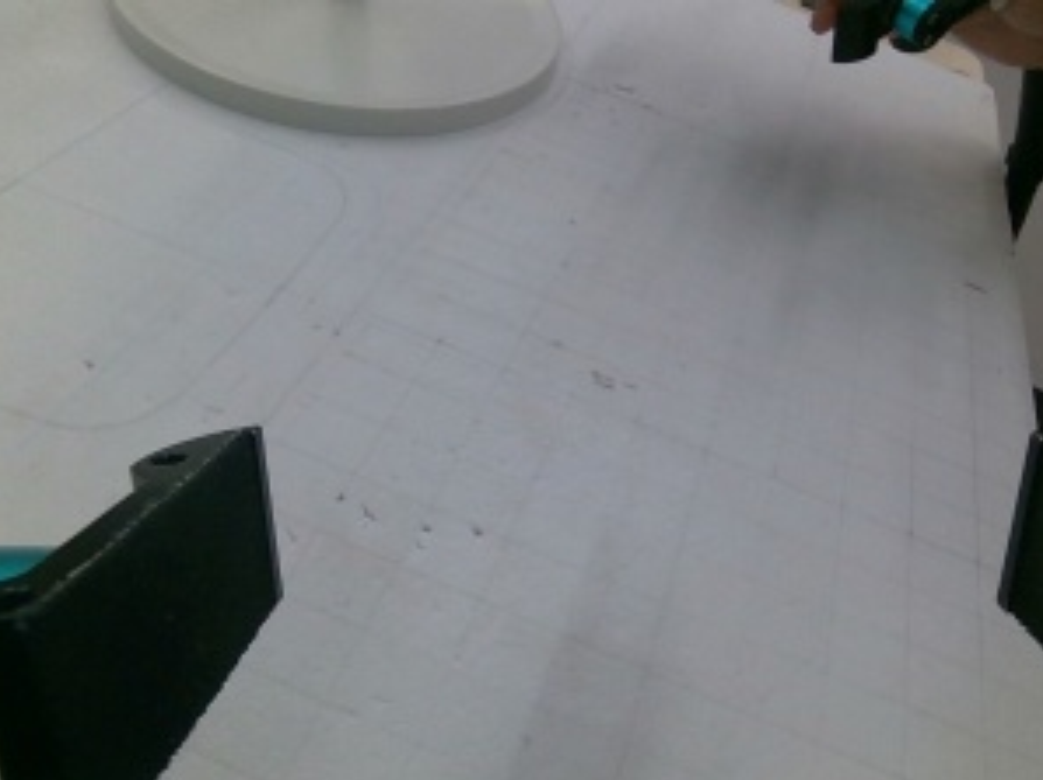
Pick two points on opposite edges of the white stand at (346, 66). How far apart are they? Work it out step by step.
Physical size ≈ 17.2 cm
Edge pixels: (152, 66), (551, 66)
Size in pixels = 551 − 152 = 399 px
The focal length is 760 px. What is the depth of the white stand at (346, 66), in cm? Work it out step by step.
Distance = focal length × physical size / size in pixels = 760 × 17.2 / 399 = 32.8 cm
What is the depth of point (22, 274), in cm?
23.4
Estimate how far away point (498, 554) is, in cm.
21.2
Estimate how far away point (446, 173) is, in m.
0.314
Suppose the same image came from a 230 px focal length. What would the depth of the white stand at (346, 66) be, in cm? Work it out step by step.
Distance = focal length × physical size / size in pixels = 230 × 17.2 / 399 = 9.9 cm
